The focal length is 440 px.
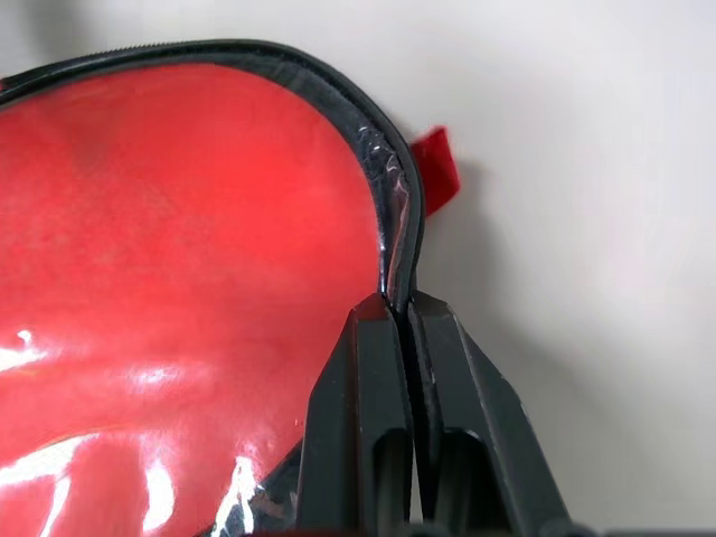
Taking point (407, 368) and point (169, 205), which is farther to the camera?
point (169, 205)

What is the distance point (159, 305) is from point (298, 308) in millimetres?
45

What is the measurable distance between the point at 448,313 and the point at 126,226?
11.2 centimetres

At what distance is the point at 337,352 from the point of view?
2.81 inches

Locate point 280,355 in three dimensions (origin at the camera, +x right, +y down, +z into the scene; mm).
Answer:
(-18, 22, 111)

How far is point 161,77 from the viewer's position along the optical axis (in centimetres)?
15.4

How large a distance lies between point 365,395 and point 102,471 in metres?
0.09

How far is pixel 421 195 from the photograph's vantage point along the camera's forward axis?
9.7 centimetres

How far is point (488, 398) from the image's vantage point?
2.55 inches

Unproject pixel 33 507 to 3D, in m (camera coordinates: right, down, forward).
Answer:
(-0.083, 0.062, 0.114)

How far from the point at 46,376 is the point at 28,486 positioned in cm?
2.9

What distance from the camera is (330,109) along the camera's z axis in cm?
12.3

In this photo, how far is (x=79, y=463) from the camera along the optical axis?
0.377 ft

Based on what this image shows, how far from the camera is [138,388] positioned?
0.12m

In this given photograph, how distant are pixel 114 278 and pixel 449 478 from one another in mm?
119

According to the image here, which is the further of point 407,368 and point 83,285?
point 83,285

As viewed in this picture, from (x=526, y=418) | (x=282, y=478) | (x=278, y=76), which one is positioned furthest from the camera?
(x=278, y=76)

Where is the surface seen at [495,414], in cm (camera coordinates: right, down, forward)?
(2.0, 2.1, 6.2)

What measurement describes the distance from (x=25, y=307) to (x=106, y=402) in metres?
0.05

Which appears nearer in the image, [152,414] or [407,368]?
[407,368]

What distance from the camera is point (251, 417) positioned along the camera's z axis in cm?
10.7

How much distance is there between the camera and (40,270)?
14.4 cm

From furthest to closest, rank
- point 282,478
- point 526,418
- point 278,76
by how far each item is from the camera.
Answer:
point 278,76
point 282,478
point 526,418
